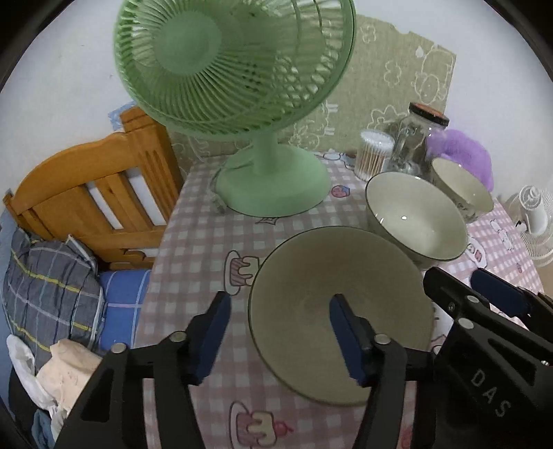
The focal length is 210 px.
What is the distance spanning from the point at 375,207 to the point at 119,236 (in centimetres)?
66.2

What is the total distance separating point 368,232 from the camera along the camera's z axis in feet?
0.517

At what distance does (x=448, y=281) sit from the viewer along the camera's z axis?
0.087 m

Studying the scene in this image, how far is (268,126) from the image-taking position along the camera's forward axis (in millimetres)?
170

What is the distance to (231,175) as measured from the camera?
0.297m

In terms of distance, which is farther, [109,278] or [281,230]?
[109,278]

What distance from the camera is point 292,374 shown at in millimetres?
102

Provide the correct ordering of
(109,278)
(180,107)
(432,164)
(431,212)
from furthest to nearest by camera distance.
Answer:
(109,278) → (432,164) → (431,212) → (180,107)

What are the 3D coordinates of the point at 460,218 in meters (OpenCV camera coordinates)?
(0.205, -0.025, 0.172)

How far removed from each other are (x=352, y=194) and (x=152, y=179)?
37.9cm

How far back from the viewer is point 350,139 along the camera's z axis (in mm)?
362

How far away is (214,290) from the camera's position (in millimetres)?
207

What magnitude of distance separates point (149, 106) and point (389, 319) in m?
0.276

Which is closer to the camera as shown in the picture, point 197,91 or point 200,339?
point 200,339

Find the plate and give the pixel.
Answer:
(328, 293)

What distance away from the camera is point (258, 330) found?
11.6 cm

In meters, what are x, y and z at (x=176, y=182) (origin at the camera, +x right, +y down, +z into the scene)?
(-0.209, -0.121, 0.387)

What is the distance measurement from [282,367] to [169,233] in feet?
0.742
